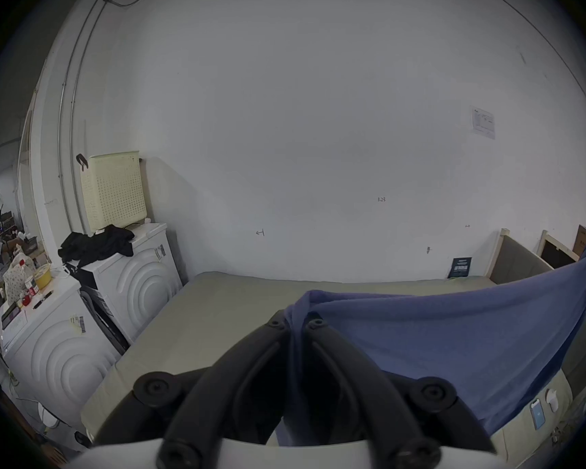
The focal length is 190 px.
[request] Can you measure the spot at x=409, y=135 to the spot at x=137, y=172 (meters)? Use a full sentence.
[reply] A string stretched from the spot at x=409, y=135 to the spot at x=137, y=172 would measure 1.581 m.
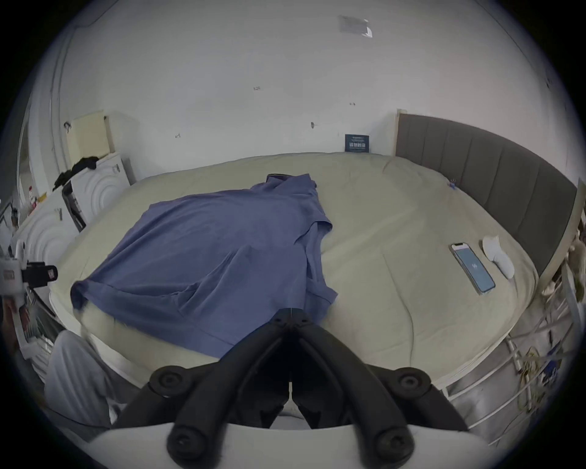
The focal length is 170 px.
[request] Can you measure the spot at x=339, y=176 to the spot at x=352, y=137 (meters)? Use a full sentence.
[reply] A string stretched from the spot at x=339, y=176 to the spot at x=352, y=137 would measure 0.643 m.
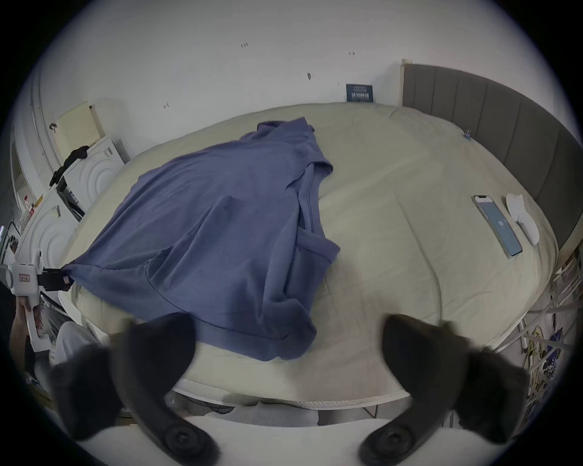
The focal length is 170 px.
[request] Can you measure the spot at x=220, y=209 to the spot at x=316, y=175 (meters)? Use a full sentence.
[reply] A string stretched from the spot at x=220, y=209 to the spot at x=316, y=175 would measure 0.167 m.
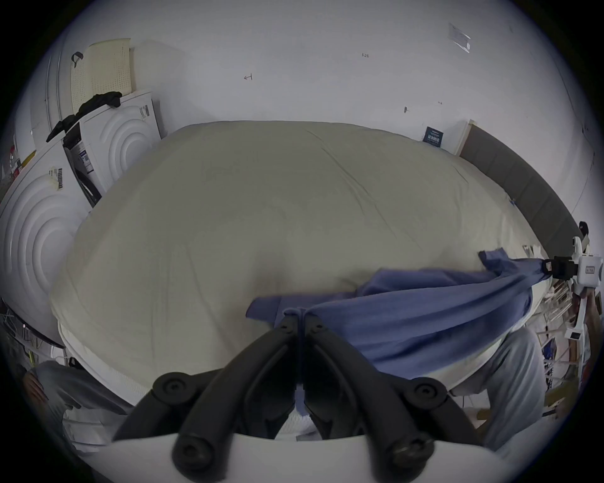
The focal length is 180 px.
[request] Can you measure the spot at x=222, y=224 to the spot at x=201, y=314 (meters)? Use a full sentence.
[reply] A string stretched from the spot at x=222, y=224 to the spot at x=201, y=314 would measure 0.159 m.
